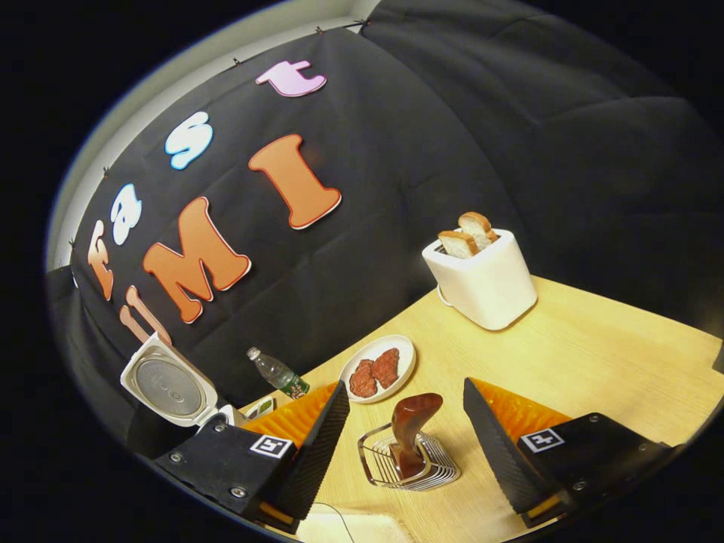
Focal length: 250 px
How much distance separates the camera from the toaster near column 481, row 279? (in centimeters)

33 centimeters.

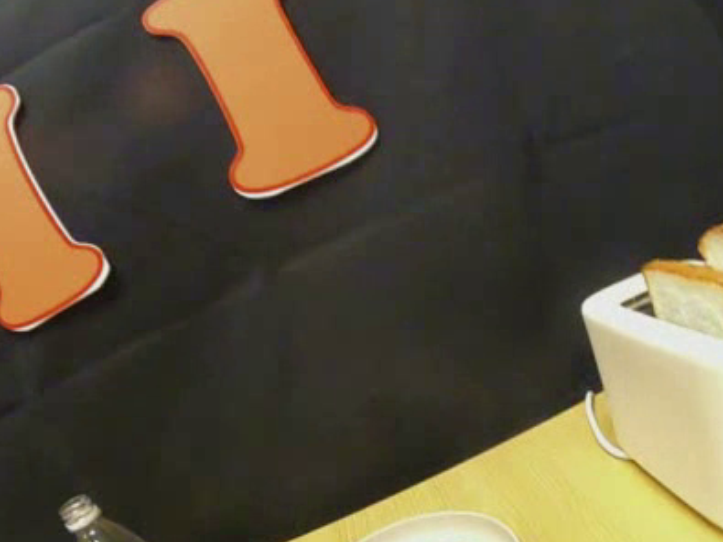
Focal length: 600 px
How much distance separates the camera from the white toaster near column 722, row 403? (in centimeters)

28 centimeters.

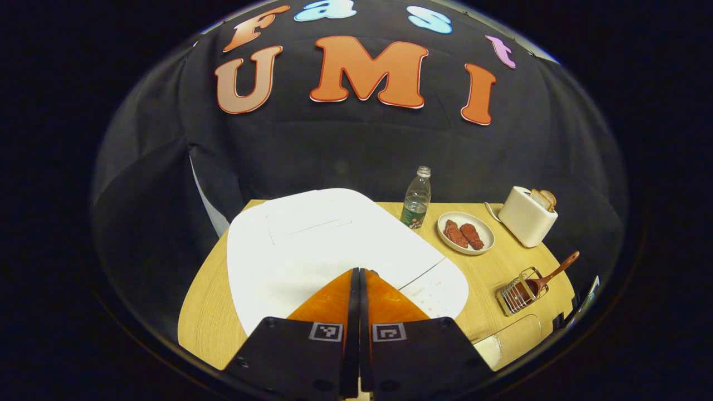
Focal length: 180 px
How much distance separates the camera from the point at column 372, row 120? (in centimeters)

51 centimeters.

